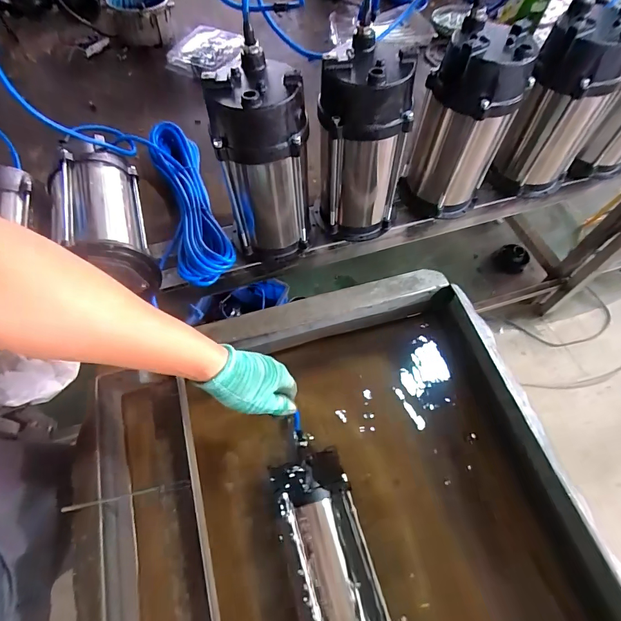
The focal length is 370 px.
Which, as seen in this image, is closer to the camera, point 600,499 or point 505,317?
point 600,499

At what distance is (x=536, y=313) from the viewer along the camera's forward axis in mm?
1404

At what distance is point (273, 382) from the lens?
443mm

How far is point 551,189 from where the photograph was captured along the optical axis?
666mm

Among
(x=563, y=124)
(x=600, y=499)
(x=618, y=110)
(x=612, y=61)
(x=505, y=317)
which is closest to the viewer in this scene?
(x=612, y=61)

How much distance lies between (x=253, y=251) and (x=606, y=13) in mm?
579

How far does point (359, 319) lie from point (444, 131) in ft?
1.024

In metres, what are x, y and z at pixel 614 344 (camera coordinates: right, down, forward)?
(1.081, 0.120, 1.323)

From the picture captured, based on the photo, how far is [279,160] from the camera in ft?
1.491

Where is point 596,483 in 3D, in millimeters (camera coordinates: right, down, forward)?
(823, 497, 1070)

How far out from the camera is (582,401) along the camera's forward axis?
1240 millimetres

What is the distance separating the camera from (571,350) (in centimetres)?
134.0

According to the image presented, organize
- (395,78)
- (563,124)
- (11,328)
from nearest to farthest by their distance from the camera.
1. (11,328)
2. (395,78)
3. (563,124)

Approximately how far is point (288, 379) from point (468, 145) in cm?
42.1

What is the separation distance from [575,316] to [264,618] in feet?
4.833

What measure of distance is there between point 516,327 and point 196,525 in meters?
1.317

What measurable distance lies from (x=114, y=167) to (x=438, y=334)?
0.594m

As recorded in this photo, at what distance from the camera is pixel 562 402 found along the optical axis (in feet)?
4.059

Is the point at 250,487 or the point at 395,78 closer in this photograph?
the point at 395,78

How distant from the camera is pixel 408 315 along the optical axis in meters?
0.652

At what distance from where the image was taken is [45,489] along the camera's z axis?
1.626ft

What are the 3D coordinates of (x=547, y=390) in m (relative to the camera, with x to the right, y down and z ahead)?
(0.798, 0.270, 1.255)

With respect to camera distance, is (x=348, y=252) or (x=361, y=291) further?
(x=348, y=252)
